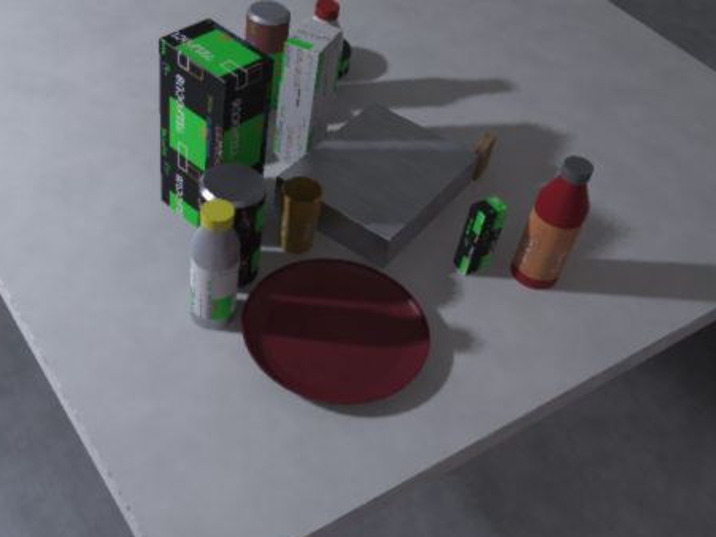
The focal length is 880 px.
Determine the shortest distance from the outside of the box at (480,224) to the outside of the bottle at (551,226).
0.026 m
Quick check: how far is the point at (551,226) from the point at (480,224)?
0.072 m
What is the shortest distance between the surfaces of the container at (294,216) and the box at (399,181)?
0.009 m
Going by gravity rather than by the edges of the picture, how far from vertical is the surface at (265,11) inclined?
88°
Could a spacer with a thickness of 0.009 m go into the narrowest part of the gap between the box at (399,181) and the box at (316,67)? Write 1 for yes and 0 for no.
1
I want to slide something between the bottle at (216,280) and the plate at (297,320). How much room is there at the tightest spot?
0.008 m
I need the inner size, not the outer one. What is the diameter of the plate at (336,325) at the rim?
0.187 m
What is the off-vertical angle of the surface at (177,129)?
0°
